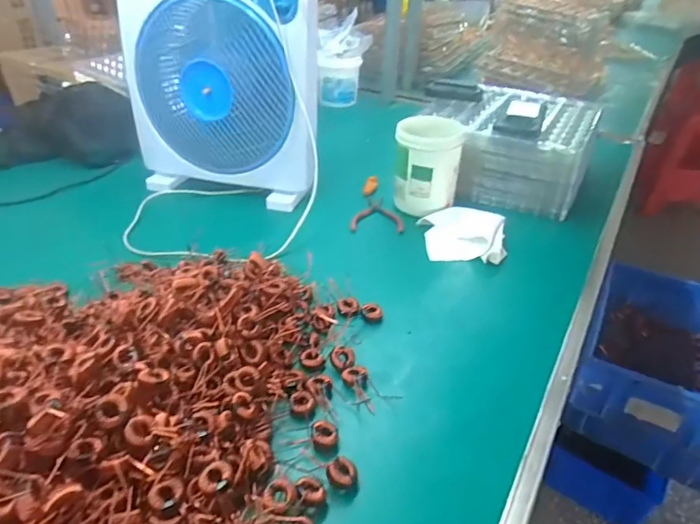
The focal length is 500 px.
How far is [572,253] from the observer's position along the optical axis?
0.734m

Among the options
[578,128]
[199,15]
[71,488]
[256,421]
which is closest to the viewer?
[71,488]

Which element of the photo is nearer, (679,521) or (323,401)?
(323,401)

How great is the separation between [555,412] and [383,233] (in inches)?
15.09

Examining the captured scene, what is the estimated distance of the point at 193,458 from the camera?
16.41 inches

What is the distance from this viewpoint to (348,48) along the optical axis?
47.41 inches

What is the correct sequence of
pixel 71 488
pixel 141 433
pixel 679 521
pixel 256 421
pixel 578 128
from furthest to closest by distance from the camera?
pixel 679 521
pixel 578 128
pixel 256 421
pixel 141 433
pixel 71 488

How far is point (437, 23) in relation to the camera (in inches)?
52.46

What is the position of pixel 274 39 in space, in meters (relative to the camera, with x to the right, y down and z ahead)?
(-0.110, -0.323, 0.727)

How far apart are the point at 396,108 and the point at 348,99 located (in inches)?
5.51

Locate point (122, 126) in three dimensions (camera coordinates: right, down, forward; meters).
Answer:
(-0.457, -0.273, 1.010)

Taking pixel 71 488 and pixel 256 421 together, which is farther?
pixel 256 421

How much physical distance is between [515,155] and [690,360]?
0.613 meters

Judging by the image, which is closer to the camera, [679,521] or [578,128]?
[578,128]

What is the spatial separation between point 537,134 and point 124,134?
0.779m

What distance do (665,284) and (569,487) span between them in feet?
1.778

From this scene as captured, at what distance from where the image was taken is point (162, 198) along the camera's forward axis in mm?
850

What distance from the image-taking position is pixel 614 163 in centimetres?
92.2

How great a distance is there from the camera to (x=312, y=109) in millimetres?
779

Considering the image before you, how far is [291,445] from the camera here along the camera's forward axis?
1.538ft

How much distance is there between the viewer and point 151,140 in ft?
2.822

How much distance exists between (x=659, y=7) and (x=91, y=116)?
90.84 inches

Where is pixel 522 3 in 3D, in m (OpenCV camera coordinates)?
(0.491, -0.735, 1.428)
